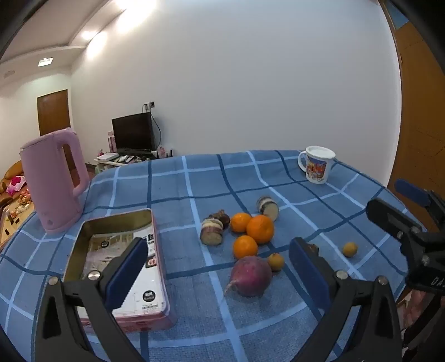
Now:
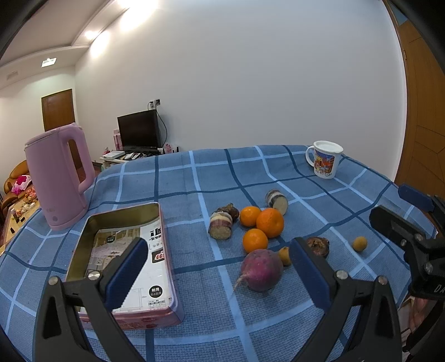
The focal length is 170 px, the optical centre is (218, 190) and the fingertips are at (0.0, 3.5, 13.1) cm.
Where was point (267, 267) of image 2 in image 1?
[256, 273]
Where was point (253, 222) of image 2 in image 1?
[243, 229]
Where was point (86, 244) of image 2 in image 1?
[82, 249]
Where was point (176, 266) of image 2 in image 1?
[169, 271]
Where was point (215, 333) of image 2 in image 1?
[207, 336]
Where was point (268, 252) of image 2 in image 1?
[257, 259]
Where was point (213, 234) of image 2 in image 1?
[204, 240]
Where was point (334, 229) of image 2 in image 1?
[324, 235]
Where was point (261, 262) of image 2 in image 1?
[251, 268]
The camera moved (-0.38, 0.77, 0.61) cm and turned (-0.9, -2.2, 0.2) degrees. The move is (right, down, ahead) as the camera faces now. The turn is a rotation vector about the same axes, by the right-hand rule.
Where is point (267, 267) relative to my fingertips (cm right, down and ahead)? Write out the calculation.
In image 1: (256, 273)
Lens distortion: too large to triangulate
Depth ≈ 16.4 cm
Right of the camera ≈ 5.3 cm
Down from the camera ≈ 8.2 cm
From the fingertips = (right, down, depth) - fingertips = (5.3, 8.2, 16.4) - (0.0, 3.5, 13.1) = (5.3, 4.7, 3.3) cm
Is that point where the fingertips would close? no
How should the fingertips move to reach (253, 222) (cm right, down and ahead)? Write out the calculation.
In image 1: (243, 229)
Lens distortion: small
Corrected for the turn = (243, 229) rotated by (0.9, 2.2, -0.2) degrees = (250, 226)
Disparity in y = 226 - 222 = 4 px, too small to triangulate
Depth ≈ 27.9 cm
Right of the camera ≈ 6.0 cm
Down from the camera ≈ 5.4 cm
From the fingertips = (right, down, depth) - fingertips = (6.0, 5.4, 27.9) - (0.0, 3.5, 13.1) = (6.0, 1.9, 14.8) cm
Is that point where the fingertips would close? no
